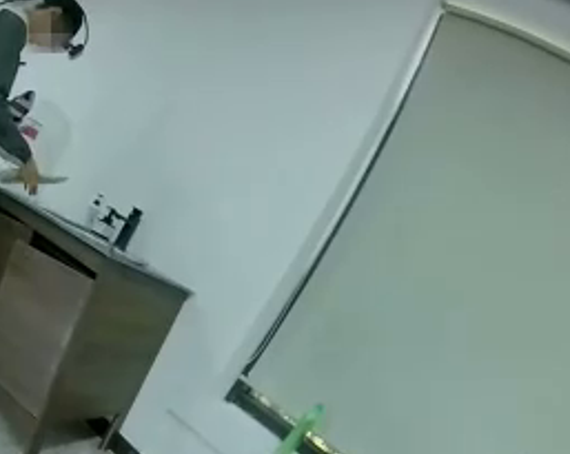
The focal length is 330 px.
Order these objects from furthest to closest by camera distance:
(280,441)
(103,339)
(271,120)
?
(271,120), (280,441), (103,339)

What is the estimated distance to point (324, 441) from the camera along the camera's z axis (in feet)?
3.58

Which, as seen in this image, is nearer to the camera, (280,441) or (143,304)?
(143,304)

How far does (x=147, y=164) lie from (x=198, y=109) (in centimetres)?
33.6

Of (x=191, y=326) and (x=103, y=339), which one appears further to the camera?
(x=191, y=326)

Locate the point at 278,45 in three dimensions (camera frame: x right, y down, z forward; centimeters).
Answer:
(0.9, -80.6, 155.9)

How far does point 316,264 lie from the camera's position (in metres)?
1.35

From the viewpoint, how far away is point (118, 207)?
1456mm

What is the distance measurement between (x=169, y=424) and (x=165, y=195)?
3.119 ft

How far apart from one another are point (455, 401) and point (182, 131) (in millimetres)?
1500

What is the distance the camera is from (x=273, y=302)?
1197mm

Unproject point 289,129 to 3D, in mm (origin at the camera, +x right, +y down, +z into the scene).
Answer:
(25, -371, 1379)

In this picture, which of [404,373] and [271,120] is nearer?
[404,373]

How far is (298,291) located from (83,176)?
1.24m

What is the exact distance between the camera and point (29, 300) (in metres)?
0.78

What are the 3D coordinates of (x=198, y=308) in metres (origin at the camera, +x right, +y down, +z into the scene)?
(-0.307, 0.293, 1.187)

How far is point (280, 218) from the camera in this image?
1.25m

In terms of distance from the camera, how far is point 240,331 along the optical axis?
3.697 feet

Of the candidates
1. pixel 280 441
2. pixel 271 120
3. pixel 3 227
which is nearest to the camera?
pixel 3 227

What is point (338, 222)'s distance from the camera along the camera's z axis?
1395 mm

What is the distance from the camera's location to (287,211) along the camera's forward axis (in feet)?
4.12

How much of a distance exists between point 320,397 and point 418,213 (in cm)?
76.6

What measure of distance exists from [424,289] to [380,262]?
18.2 cm
